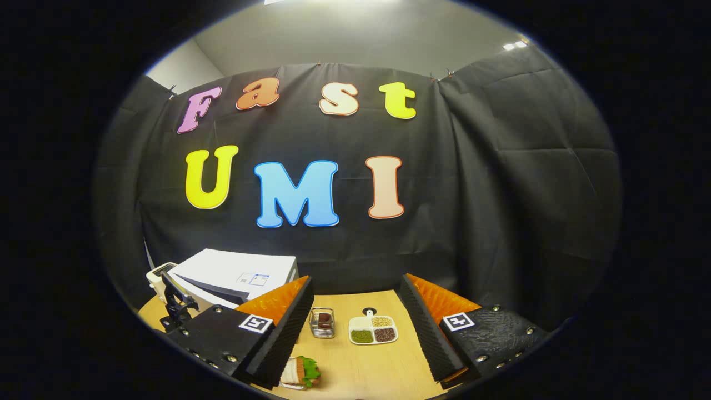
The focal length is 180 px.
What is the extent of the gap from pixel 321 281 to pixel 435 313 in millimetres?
718

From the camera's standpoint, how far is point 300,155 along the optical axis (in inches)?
26.48

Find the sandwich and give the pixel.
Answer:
[303,371]

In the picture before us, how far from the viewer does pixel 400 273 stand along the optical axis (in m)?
0.77

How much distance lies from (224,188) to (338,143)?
1.764 ft

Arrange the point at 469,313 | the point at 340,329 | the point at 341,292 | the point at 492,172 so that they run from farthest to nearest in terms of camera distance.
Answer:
the point at 341,292
the point at 492,172
the point at 340,329
the point at 469,313

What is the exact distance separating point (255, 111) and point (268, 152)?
0.26 metres

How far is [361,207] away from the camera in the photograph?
2.396 ft

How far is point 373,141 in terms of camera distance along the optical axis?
0.73 metres

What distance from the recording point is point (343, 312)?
55.9cm

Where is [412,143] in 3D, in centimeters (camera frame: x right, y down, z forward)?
(26.3, -32.0, 76.9)

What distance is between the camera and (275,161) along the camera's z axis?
2.141 ft

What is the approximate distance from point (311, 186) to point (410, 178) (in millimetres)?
429

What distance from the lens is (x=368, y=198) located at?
735 millimetres

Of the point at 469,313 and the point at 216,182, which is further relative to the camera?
the point at 216,182

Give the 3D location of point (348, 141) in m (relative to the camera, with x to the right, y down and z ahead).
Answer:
(-0.034, -0.297, 0.712)

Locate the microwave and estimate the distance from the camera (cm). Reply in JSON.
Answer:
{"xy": [239, 275], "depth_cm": 39.4}

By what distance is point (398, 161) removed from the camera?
2.483 feet

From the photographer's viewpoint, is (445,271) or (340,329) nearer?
(340,329)
